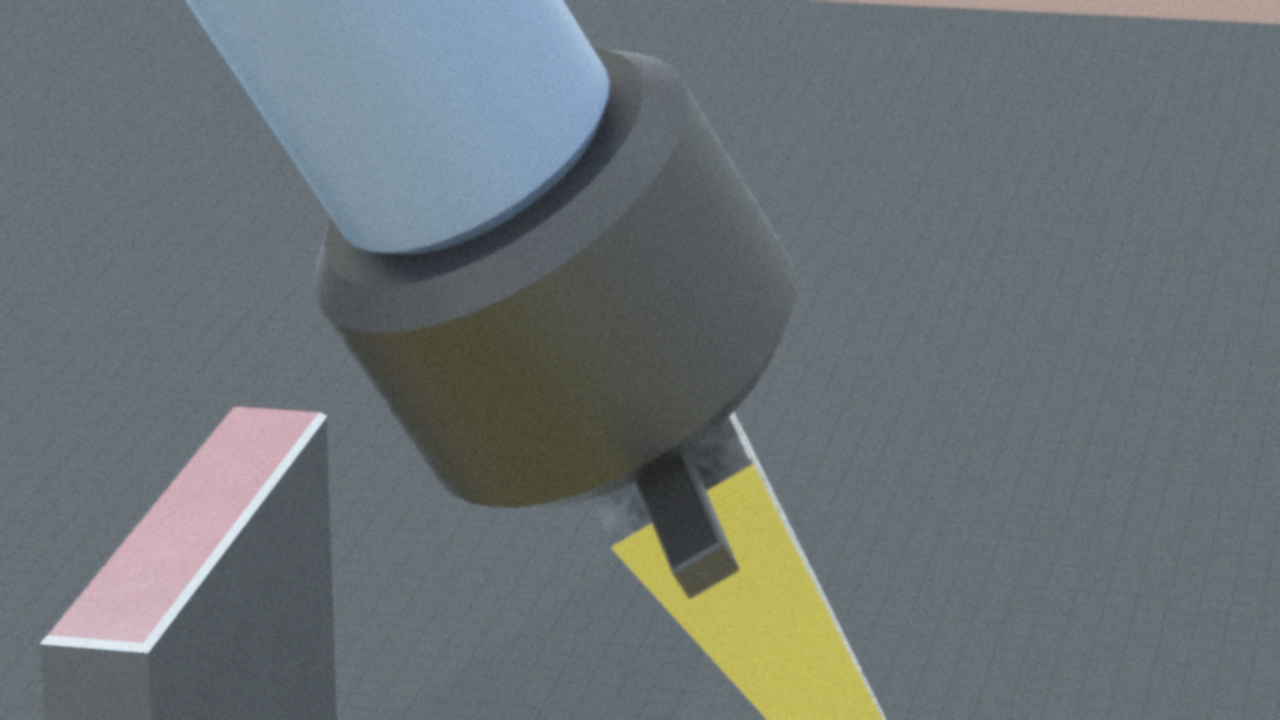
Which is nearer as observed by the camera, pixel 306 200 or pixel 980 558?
pixel 980 558

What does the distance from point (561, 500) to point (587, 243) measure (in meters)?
0.043

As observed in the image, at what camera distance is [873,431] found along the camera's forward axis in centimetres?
386.3

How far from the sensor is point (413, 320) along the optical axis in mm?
624

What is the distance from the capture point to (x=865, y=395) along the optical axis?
394.8 centimetres

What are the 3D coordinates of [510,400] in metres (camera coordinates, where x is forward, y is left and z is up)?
(0.628, 0.019, -0.006)

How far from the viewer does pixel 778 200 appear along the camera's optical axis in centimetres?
448.0

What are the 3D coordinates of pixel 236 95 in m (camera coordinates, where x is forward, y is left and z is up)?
(4.842, 0.454, 0.298)

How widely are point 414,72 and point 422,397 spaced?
0.053 metres

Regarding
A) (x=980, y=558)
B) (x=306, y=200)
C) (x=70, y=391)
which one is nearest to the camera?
(x=980, y=558)

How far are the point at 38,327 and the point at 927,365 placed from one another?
2.803 feet

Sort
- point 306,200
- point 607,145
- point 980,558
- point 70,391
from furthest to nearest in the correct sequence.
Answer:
point 306,200, point 70,391, point 980,558, point 607,145

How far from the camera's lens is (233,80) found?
4897 mm

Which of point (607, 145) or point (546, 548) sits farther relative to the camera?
point (546, 548)

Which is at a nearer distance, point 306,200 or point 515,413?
point 515,413

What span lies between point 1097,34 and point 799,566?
14.576 feet

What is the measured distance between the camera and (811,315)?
4.150m

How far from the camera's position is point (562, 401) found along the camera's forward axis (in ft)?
2.057

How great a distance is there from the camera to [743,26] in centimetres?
509.1

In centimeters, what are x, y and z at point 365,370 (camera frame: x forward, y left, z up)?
(64.4, 4.1, -0.2)

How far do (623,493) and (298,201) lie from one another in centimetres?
385.6

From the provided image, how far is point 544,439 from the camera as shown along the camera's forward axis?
0.631 m

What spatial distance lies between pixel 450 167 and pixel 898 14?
4548 millimetres
